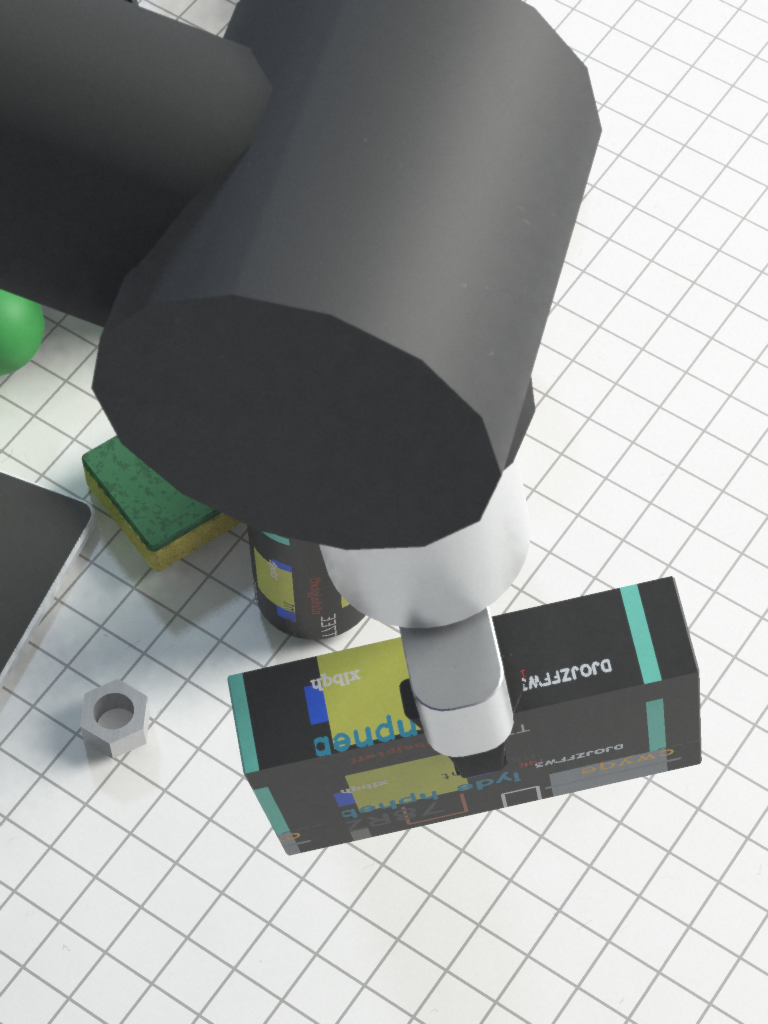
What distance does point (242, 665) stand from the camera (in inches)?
49.82

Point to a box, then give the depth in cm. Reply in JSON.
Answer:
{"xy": [563, 738], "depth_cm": 86.0}

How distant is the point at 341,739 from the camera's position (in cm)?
83.4

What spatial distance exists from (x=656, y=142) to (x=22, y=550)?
1.493ft

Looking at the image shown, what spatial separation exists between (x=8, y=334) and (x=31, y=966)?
34.9cm

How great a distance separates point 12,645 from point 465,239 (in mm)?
705

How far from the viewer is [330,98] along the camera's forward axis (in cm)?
61.6

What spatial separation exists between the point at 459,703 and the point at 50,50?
24.3cm

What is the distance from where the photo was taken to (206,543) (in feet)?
4.27

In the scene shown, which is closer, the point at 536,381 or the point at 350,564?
the point at 350,564

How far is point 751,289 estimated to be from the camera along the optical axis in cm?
139.2

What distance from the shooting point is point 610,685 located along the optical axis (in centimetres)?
83.0

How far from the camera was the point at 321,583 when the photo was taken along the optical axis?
1219 millimetres

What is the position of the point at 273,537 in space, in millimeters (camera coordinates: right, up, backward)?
(-54, -12, -1190)

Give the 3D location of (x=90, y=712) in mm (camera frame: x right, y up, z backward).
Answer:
(-148, -101, -1233)

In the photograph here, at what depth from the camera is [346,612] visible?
125.2 centimetres

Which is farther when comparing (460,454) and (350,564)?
(350,564)

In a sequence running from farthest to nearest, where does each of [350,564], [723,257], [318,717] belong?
[723,257] → [318,717] → [350,564]
